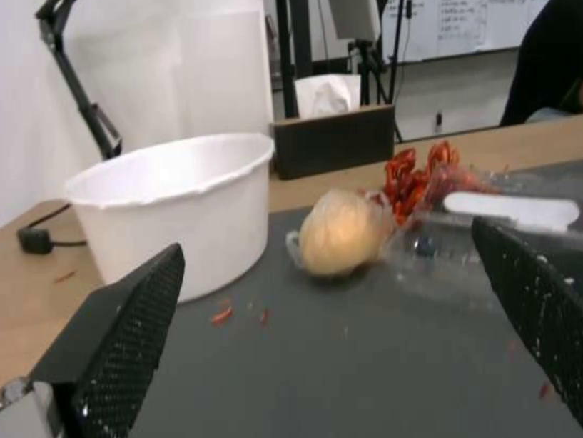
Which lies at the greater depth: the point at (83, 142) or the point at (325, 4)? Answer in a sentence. Seen from the camera, of the point at (83, 142) and the point at (325, 4) the further one is the point at (325, 4).
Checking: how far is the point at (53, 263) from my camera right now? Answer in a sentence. The camera is separated from the point at (53, 263) by 46.5 centimetres.
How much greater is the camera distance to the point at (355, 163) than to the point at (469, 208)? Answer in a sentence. In this image, the point at (355, 163) is behind the point at (469, 208) by roughly 27.1 centimetres.
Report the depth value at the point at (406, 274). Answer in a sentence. The point at (406, 274) sits 30.4 centimetres from the camera.
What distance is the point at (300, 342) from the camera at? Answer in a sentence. The point at (300, 342) appears at a camera distance of 27.4 centimetres.
